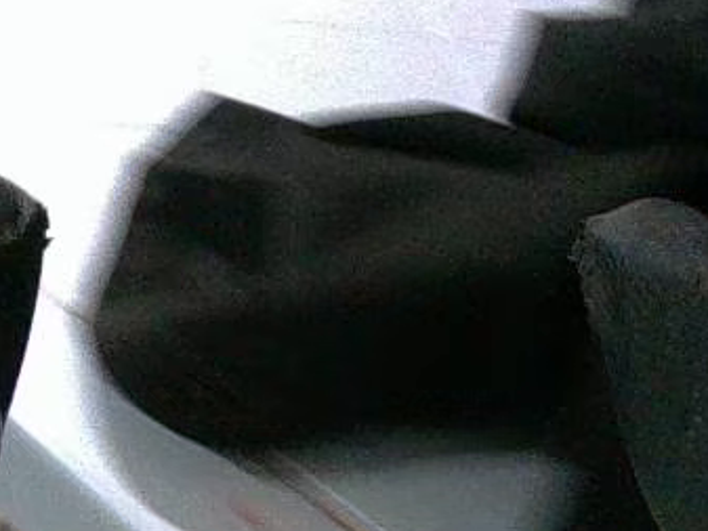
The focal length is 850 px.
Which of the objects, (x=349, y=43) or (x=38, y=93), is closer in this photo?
(x=38, y=93)

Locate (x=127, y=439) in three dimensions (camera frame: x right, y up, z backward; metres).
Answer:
(-0.049, -0.038, -0.183)

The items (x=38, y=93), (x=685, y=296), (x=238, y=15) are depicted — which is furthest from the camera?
(x=238, y=15)

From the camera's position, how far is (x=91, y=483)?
0.173 m

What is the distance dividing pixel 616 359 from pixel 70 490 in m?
0.120

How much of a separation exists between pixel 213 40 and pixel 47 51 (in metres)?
0.079

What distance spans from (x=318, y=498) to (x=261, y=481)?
0.49 inches

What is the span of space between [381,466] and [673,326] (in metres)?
0.116

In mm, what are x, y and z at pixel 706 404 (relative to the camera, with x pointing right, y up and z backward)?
(31, -12, -81)

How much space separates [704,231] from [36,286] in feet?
0.233

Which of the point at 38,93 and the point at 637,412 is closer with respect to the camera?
the point at 637,412

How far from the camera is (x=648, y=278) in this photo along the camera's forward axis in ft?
0.296

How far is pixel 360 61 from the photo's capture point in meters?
0.399

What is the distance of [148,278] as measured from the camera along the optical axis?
0.634 ft

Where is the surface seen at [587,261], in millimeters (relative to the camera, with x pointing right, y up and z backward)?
(27, 1, -106)

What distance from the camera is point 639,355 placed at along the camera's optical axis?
0.093m

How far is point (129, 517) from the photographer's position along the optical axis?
6.65 inches

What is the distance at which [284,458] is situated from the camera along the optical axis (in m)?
0.187

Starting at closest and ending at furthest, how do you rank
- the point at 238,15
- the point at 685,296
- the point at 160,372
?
the point at 685,296 → the point at 160,372 → the point at 238,15

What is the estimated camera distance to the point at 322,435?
0.178 m

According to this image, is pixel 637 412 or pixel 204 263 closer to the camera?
pixel 637 412

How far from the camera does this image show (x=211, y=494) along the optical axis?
0.178 meters

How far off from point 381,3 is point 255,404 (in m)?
0.354
